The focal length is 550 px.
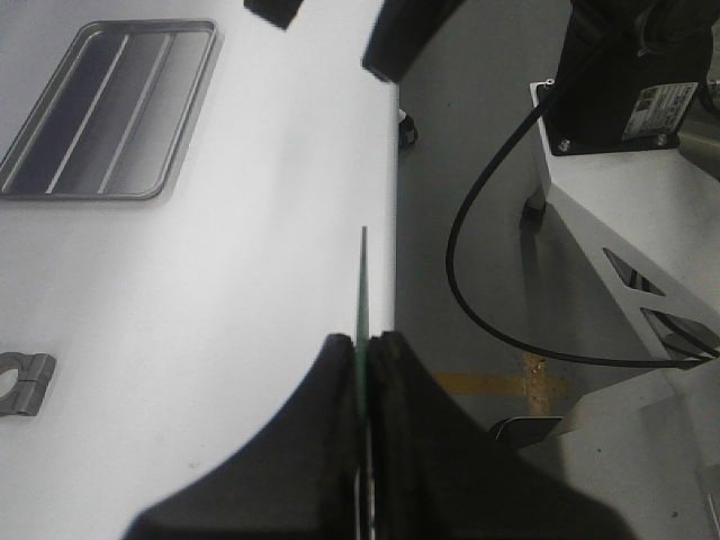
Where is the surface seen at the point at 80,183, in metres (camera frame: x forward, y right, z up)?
(0.451, -0.228, 0.050)

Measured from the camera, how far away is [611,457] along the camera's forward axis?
593 millimetres

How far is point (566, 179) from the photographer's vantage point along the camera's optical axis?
41.1 cm

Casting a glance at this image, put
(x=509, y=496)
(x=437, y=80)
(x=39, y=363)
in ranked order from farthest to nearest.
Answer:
(x=437, y=80) > (x=39, y=363) > (x=509, y=496)

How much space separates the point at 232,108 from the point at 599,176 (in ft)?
1.022

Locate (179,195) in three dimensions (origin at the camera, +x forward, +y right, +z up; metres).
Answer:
(0.440, -0.144, 0.040)

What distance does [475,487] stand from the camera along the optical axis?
6.4 centimetres

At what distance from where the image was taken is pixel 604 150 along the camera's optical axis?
41.4 centimetres

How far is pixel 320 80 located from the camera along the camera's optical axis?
1.667ft

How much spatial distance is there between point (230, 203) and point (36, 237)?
5.86 inches

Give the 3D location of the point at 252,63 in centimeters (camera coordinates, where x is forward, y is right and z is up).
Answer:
(53.0, -10.4, 17.4)

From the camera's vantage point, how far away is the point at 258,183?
440 millimetres

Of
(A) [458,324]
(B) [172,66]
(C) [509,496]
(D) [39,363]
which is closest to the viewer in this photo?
(C) [509,496]

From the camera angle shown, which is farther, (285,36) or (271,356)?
(285,36)

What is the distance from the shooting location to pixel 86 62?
54.6cm

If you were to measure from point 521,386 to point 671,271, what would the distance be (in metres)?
0.738

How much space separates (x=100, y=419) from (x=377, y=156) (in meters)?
0.270

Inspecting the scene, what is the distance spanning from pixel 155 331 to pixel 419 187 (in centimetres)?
107.4

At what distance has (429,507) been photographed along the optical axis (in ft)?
0.200

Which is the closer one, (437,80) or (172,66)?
(172,66)

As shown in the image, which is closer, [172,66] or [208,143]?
[208,143]

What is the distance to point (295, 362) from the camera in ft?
1.147

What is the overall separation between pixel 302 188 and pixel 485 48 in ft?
4.645
